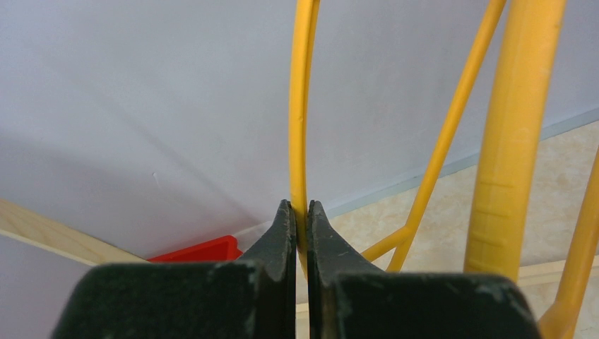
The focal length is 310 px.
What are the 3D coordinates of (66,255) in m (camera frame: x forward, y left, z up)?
(0.303, 0.239, -0.086)

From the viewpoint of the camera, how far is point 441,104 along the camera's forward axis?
48.5cm

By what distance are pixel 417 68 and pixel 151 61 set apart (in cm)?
36.0

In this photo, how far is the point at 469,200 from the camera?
1.674 feet

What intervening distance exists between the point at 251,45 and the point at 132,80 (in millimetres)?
168

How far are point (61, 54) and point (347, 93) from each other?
37.5 centimetres

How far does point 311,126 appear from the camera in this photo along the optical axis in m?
0.499

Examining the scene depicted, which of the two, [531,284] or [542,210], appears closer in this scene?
[531,284]

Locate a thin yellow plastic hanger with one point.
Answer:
(302, 106)

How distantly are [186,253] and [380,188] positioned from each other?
427mm

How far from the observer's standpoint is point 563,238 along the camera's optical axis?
418 millimetres

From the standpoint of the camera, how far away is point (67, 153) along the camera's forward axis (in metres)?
0.481

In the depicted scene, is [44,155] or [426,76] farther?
[44,155]

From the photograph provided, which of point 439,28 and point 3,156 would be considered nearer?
point 439,28

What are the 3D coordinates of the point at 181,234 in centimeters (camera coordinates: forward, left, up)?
(69.0, 28.0, -14.8)

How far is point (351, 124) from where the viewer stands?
50.2cm

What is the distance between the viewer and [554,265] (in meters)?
0.406

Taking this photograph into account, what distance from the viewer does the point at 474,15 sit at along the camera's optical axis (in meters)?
0.386
